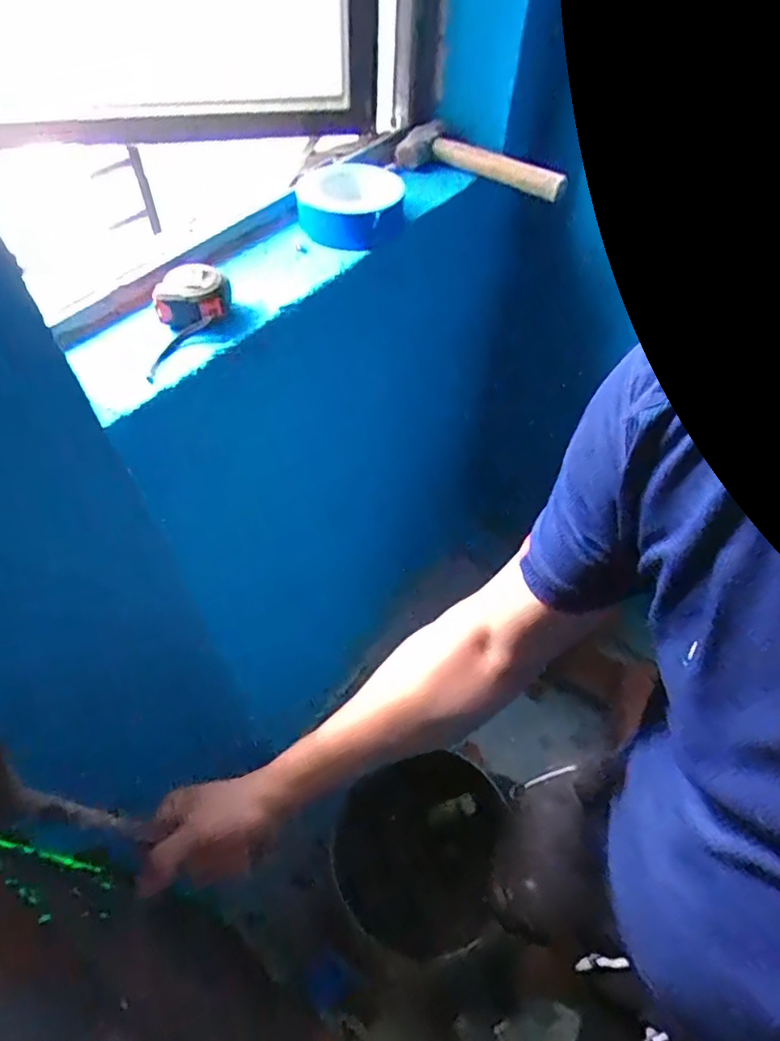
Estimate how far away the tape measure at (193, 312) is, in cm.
57.1
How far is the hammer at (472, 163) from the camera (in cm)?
87.4
